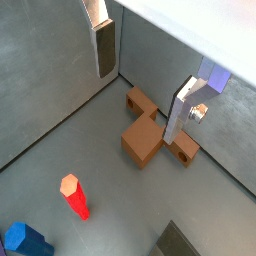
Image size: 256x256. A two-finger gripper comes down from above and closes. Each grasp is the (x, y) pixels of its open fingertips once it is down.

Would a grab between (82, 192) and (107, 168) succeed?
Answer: No

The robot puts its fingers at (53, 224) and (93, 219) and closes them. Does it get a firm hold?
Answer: No

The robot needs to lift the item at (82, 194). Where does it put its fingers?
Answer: [[61, 211], [88, 184]]

